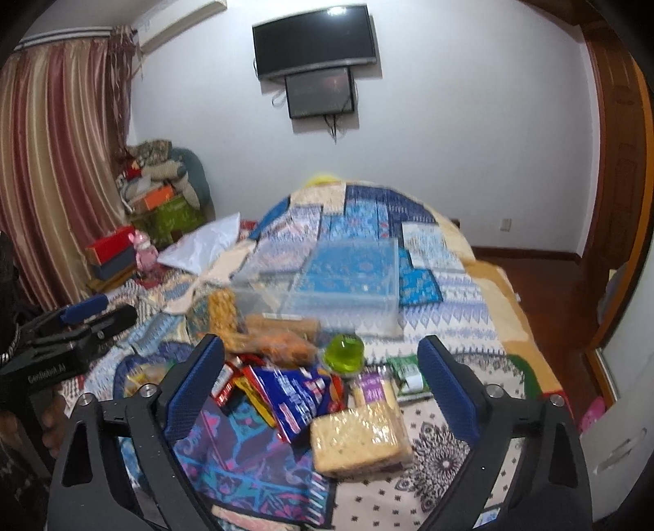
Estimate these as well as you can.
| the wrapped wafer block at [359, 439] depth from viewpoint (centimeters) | 17.7 |
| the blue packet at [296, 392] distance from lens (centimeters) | 22.1 |
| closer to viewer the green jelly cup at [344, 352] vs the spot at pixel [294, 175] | green jelly cup at [344, 352] |
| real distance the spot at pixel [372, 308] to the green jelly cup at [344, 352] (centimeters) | 6.9 |
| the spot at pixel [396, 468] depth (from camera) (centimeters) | 17.7 |
